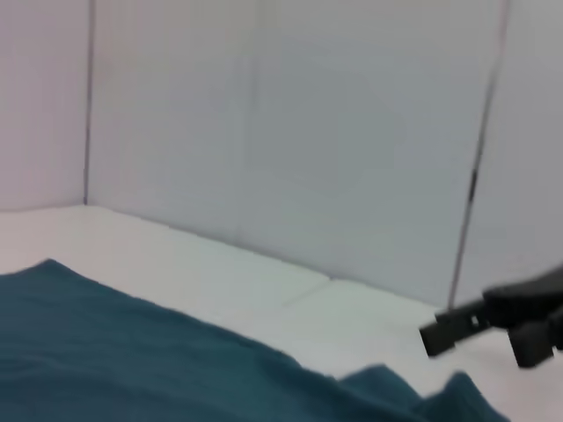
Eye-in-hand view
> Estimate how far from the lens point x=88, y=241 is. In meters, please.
Approx. 0.905 meters.
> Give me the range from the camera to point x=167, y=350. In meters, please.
Approx. 0.546 meters.
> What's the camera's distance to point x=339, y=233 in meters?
Approx. 0.889 meters.
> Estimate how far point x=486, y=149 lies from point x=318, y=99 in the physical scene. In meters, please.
Approx. 0.276 meters.
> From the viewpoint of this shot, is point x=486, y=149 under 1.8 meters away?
Yes.
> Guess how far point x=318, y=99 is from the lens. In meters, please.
Approx. 0.885 meters.
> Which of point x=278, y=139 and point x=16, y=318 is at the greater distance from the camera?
Point x=278, y=139.
